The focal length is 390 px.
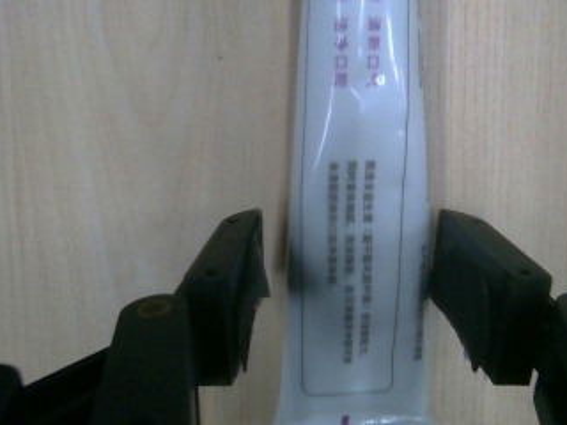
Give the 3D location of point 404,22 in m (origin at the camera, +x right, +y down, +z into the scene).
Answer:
(0.026, -0.041, 0.081)

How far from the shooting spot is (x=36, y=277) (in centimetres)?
12.9

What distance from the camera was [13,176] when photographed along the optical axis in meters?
0.125

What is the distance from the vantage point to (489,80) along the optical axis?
100 millimetres

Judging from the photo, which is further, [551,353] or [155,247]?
[155,247]

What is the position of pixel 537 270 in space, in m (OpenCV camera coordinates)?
(0.043, 0.010, 0.062)

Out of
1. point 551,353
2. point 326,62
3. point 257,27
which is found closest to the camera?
point 551,353

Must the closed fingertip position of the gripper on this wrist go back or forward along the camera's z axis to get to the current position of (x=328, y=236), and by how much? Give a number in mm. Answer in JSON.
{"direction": "back", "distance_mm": 18}

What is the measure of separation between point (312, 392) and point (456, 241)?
0.193ft

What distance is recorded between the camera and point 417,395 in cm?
10.7

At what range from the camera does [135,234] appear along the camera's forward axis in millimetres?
122

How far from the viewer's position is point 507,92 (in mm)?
100

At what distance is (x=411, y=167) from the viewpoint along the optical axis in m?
0.088

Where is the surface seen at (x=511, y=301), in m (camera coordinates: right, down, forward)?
(0.037, 0.015, 0.060)

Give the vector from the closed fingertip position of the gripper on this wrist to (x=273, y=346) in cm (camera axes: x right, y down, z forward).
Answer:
(-2.1, 3.5, 0.9)

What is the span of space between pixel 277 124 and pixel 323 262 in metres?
0.042

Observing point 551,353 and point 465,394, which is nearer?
point 551,353

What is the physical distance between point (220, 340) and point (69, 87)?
0.309 ft

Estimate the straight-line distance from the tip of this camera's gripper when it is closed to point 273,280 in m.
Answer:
0.026

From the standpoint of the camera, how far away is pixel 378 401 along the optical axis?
0.352 feet

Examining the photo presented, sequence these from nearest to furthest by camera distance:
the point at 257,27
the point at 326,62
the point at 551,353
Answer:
1. the point at 551,353
2. the point at 326,62
3. the point at 257,27

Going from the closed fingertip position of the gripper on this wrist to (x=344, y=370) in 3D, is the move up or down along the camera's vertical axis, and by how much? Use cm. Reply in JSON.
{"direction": "down", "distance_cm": 3.7}

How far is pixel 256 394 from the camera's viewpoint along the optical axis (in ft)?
0.407

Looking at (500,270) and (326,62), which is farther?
(326,62)

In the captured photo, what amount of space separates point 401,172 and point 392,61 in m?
0.025

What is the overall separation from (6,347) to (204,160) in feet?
0.306
